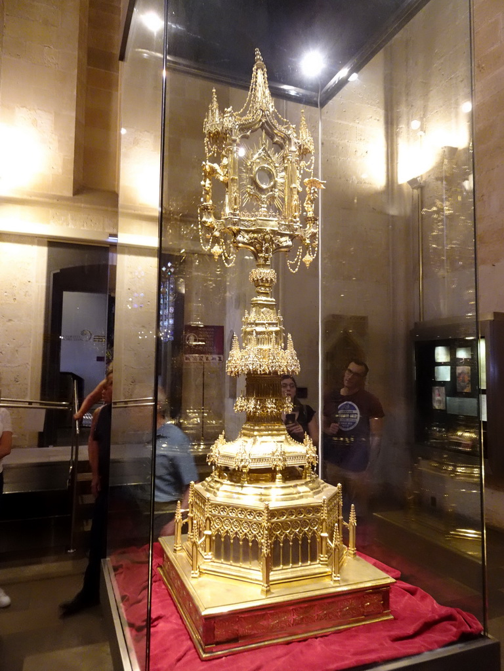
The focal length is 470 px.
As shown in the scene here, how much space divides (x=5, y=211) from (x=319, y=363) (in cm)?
283

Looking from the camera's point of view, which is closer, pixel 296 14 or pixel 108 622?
pixel 108 622

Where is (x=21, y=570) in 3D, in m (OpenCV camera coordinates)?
(-1.66, 1.69, 3.36)

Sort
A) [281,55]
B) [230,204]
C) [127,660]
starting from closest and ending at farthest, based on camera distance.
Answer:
1. [127,660]
2. [230,204]
3. [281,55]

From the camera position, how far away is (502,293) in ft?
14.1

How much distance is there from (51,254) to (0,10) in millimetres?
1950

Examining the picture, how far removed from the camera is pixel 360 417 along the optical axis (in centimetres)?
383

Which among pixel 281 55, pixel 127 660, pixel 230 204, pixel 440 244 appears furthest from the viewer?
pixel 281 55

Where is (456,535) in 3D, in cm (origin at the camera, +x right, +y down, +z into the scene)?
(136, 133, 310)

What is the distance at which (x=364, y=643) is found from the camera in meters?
2.38

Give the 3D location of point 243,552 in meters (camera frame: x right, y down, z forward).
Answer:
(-0.04, 1.16, 2.49)

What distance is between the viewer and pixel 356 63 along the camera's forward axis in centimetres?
411

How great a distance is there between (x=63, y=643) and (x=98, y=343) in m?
2.03

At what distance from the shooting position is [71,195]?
3.89 meters

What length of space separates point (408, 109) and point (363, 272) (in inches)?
51.7

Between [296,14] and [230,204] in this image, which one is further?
[296,14]

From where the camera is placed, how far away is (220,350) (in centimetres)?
373

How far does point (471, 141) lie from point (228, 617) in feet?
10.4

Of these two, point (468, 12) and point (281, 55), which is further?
point (281, 55)

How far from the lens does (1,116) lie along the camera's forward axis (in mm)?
3668

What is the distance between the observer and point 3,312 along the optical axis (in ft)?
11.8

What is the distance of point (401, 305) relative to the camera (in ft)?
12.0

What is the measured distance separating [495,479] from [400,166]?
290 cm
